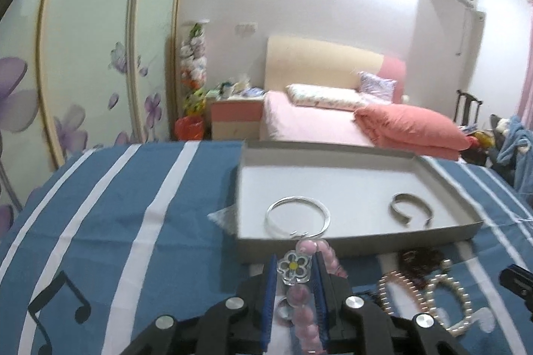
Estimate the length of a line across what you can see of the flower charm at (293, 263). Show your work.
Physical size ≈ 1.8 cm
Edges: (293, 250), (293, 284)
Apparent size = 284 − 250 = 34 px
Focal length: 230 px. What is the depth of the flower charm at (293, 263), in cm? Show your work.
Depth = focal length × physical size ÷ apparent size = 230 × 1.8 ÷ 34 = 12.2 cm
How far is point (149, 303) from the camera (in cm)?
15.6
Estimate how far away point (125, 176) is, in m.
0.29
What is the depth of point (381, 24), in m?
1.74
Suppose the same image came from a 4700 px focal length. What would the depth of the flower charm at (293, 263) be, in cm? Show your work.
Depth = focal length × physical size ÷ apparent size = 4700 × 1.8 ÷ 34 = 248.8 cm
